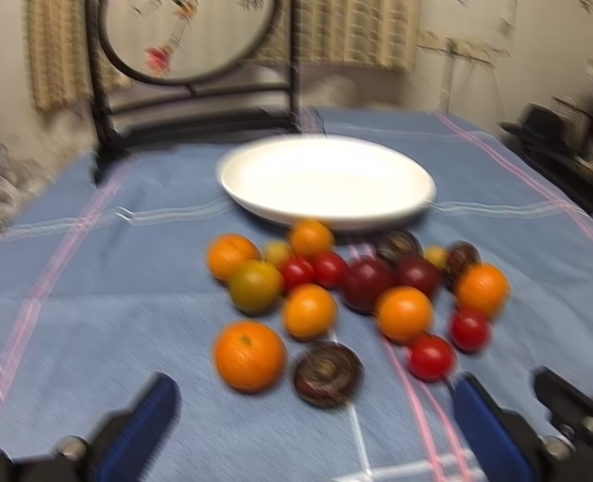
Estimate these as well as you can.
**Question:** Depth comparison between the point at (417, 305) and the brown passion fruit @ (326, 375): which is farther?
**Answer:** The point at (417, 305)

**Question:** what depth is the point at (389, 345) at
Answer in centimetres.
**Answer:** Around 22.0 cm

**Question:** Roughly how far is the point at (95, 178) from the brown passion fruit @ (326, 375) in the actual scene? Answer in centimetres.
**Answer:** Around 49.5 cm

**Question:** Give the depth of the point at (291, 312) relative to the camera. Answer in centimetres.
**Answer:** Around 21.7 cm

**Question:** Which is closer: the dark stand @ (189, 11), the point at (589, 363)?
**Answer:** The point at (589, 363)

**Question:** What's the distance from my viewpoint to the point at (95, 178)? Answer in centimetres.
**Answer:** Around 47.5 cm

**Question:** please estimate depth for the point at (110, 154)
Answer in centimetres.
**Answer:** Around 52.3 cm

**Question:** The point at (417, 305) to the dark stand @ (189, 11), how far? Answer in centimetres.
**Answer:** Around 53.0 cm

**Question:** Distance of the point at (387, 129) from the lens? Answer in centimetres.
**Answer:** Around 65.1 cm

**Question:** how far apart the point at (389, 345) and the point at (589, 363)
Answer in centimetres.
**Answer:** Around 18.4 cm

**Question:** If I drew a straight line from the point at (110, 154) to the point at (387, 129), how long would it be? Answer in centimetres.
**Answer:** Around 54.0 cm

